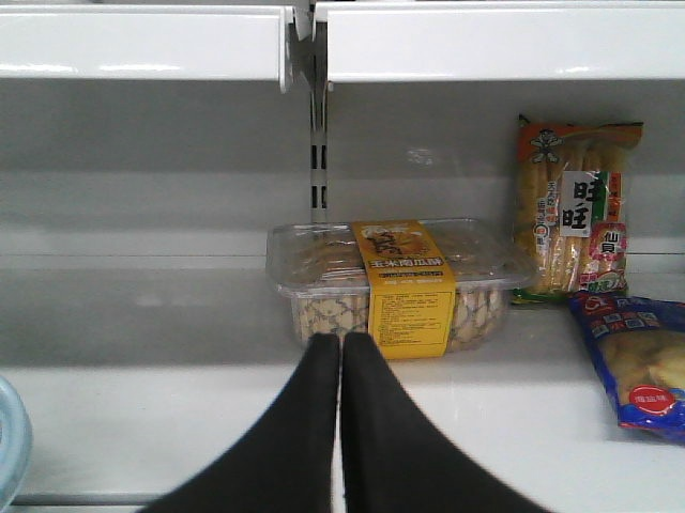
In this picture, the flat blue packet located at 637,364 is left of the gripper or right? Use a full sentence.
For alignment with the flat blue packet located at 637,364, the direction of travel is right.

How far ahead of the fingertips is the flat blue packet located at 637,364, measured along the gripper's pointing direction? Use a full sentence.
The flat blue packet located at 637,364 lies ahead of the gripper tips, along the gripper axis, by 10.2 inches.

